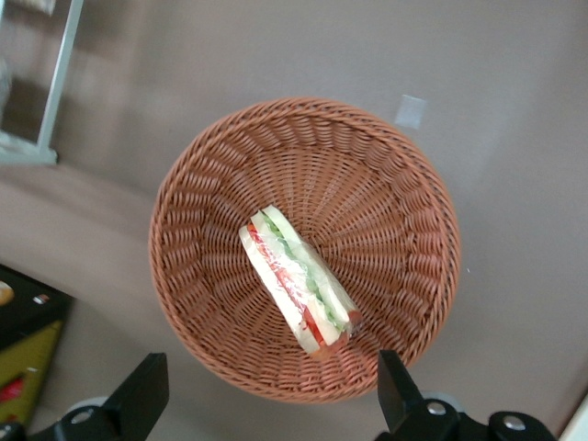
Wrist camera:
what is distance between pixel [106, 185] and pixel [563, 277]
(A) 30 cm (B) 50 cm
(B)
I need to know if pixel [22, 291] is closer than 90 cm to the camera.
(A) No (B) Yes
(B)
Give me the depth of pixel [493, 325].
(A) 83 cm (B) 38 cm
(B)
